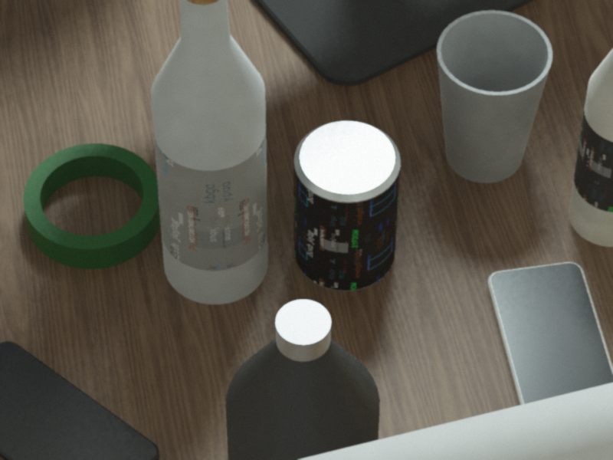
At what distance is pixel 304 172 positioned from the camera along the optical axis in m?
1.521

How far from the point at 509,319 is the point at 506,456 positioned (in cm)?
58.9

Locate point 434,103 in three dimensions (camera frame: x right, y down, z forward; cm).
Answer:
(9.9, -9.8, 170.8)

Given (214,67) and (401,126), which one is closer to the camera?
(214,67)

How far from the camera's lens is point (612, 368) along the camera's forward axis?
1.546 metres

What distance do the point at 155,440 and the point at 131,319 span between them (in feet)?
0.345

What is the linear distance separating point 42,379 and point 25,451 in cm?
6.0

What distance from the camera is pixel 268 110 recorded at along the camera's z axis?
5.588ft

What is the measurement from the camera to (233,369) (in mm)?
1552

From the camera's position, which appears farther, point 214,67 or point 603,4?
point 603,4

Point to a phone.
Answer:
(549,330)

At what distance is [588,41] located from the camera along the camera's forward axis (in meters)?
1.751

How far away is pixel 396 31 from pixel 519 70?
0.141m

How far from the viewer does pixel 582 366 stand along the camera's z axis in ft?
5.070

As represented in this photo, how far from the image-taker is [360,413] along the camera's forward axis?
1.234 meters

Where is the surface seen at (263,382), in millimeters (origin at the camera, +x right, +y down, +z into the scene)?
(-24, 84, 1220)

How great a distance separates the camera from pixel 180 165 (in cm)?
147.3

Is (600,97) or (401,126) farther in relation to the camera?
(401,126)
